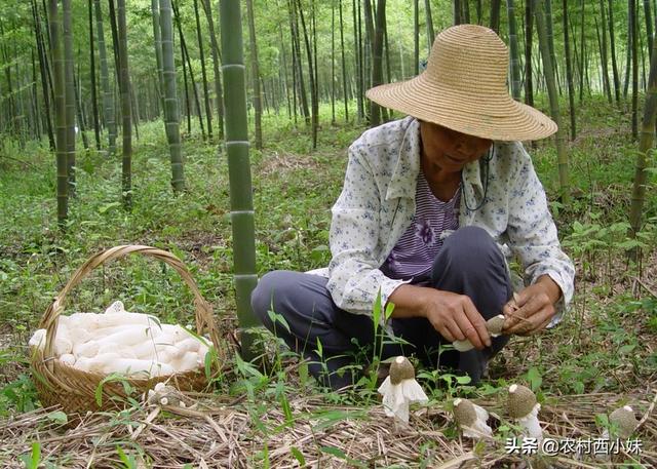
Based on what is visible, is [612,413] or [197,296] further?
[197,296]

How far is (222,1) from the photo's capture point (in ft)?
6.68

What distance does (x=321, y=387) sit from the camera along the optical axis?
189cm

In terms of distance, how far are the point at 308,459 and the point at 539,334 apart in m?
1.41

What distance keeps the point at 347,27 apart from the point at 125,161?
14.0 meters

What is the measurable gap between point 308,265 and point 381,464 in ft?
7.40

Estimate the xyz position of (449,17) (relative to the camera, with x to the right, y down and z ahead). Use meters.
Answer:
(2.78, -4.99, 15.12)

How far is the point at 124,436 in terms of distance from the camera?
4.88 feet

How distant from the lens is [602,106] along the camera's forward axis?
1260 centimetres

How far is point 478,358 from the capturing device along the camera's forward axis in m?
2.00

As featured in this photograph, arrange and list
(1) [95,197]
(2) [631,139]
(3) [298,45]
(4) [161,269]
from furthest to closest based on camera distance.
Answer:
1. (3) [298,45]
2. (2) [631,139]
3. (1) [95,197]
4. (4) [161,269]

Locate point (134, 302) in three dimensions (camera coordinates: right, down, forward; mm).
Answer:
(-921, 323, 3123)

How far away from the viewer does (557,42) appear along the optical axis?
18953mm

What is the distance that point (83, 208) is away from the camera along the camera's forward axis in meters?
5.51

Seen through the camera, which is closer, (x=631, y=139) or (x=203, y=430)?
(x=203, y=430)

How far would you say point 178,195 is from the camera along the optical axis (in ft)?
20.2

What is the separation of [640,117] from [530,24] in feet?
12.4

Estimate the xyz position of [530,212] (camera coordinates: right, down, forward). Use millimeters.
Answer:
(655, -70, 2131)

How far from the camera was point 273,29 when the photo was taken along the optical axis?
15.1 meters

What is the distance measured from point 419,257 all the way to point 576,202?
8.03 feet

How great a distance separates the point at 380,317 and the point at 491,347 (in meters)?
0.54

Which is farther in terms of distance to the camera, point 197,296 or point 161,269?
point 161,269

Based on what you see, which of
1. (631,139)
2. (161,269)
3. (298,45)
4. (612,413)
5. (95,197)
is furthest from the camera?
(298,45)
